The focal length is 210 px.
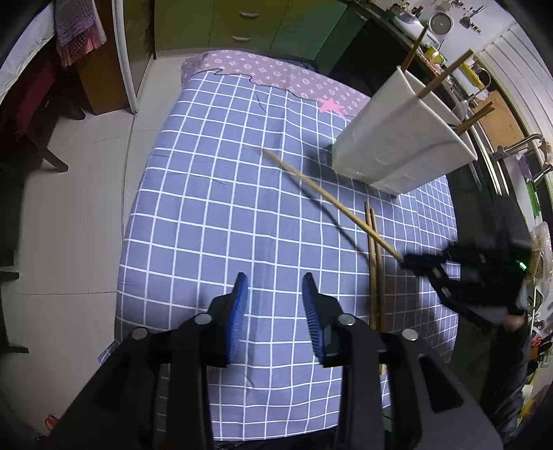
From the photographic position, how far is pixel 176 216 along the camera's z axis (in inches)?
7.96

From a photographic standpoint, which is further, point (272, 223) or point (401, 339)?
point (272, 223)

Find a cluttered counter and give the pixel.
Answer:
(441, 68)

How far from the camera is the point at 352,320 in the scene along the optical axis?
7.7cm

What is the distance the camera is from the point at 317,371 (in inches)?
8.05

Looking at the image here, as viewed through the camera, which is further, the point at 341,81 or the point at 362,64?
the point at 341,81

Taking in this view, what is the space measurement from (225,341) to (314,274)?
174mm

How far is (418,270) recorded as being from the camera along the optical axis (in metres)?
0.202

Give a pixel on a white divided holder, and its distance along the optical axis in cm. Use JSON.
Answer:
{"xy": [397, 138], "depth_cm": 17.7}

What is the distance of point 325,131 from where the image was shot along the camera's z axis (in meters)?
0.292

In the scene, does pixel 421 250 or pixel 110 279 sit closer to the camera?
pixel 421 250

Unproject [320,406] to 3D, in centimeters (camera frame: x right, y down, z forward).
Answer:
(5.8, 22.4, 19.2)

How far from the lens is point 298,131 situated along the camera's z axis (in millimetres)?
276

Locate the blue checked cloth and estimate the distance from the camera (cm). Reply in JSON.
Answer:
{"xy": [214, 215], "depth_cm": 21.5}

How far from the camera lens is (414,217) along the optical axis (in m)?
0.312

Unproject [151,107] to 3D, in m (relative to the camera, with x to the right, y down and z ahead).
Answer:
(-0.722, -0.708, 0.955)

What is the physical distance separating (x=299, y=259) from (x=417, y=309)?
23.3 centimetres

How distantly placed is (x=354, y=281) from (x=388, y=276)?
0.217 feet

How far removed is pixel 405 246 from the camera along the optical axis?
288 mm

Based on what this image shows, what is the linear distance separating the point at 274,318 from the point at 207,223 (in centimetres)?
12.0
